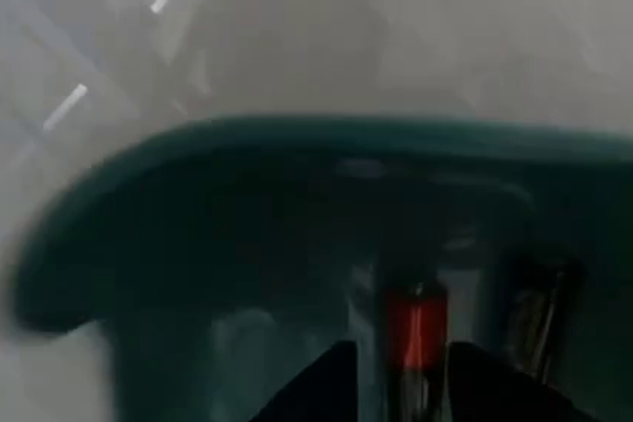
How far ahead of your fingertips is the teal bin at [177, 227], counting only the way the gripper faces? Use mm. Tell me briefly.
Close to 9mm.
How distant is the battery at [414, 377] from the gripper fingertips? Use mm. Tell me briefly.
approx 7mm
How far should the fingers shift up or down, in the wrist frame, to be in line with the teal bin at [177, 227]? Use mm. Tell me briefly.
27mm up.
